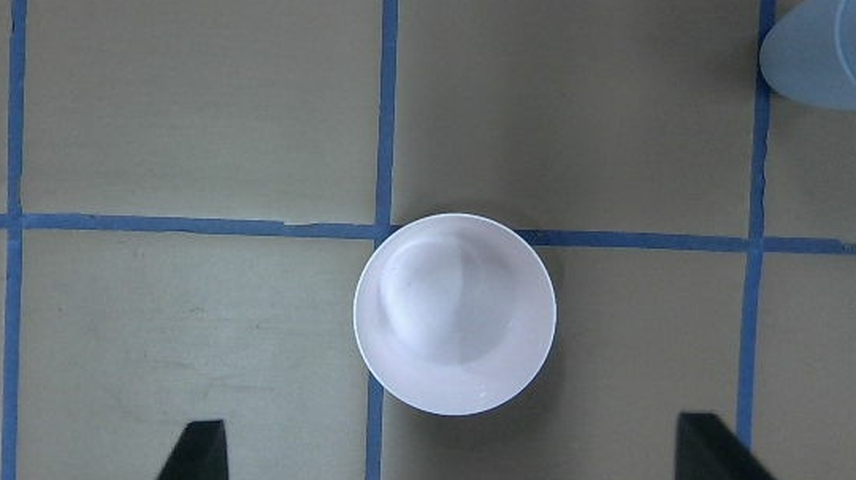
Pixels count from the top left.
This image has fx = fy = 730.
Input: How much approach distance remains between the fingertips and the pink bowl @ (455, 312), in centimetres?
Output: 30.9
Input: Is the gripper currently to the right of the pink bowl @ (455, 312), so that it must move left? Write 1 for yes and 0 for no.
Output: 0
